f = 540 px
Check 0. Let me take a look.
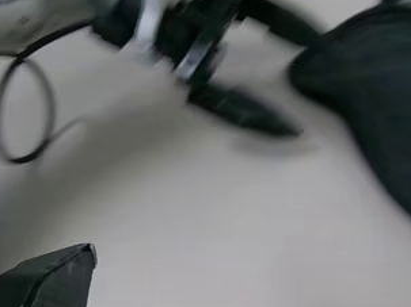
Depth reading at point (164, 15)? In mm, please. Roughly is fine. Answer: ~337 mm
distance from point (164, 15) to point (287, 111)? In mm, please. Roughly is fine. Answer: ~102 mm
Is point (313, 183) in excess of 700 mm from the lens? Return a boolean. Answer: false
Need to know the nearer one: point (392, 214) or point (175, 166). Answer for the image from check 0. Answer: point (392, 214)
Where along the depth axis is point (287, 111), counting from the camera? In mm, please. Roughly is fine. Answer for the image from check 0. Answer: ~368 mm
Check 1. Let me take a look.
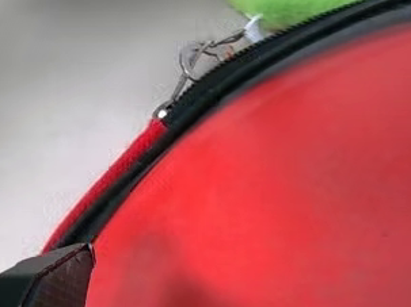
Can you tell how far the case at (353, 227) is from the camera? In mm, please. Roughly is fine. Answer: ~110 mm
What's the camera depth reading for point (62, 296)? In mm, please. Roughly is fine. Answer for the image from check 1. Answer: ~84 mm
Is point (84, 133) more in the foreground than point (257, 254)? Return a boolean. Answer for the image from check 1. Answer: false
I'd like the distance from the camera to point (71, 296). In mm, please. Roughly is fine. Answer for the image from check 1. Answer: ~89 mm
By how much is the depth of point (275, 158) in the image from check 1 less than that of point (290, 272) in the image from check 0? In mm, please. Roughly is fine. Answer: 140 mm
